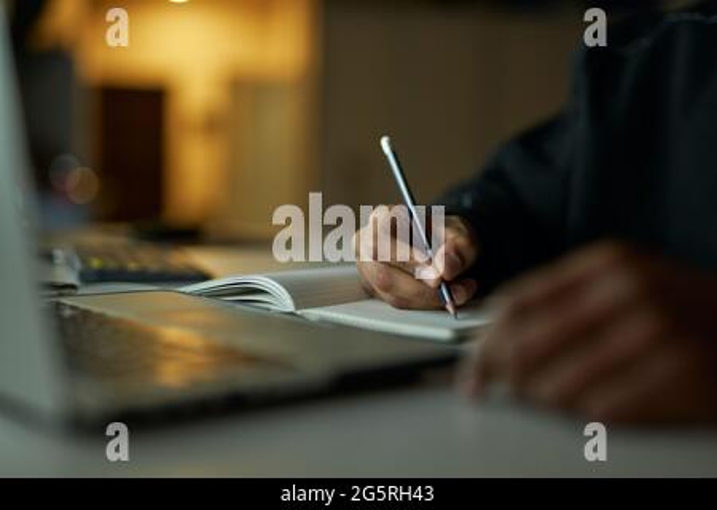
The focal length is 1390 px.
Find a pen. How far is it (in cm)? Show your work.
Position in the image: (416, 219)
Opposite edges: (383, 137), (456, 317)
Size in pixels = √((456 − 383)² + (317 − 137)²) = 194 px
True size ≈ 16.9 cm
Distance = focal length × true size ÷ size in pixels = 1390 × 16.9 ÷ 194 = 121.1 cm
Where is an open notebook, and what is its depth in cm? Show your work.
Position in the image: (336, 303)
Opposite edges: (184, 287), (483, 325)
Size in pixels = √((483 − 184)² + (325 − 287)²) = 301 px
True size ≈ 26.4 cm
Distance = focal length × true size ÷ size in pixels = 1390 × 26.4 ÷ 301 = 121.9 cm
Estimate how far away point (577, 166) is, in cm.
158.9
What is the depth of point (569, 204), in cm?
159.3
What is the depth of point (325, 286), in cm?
125.9
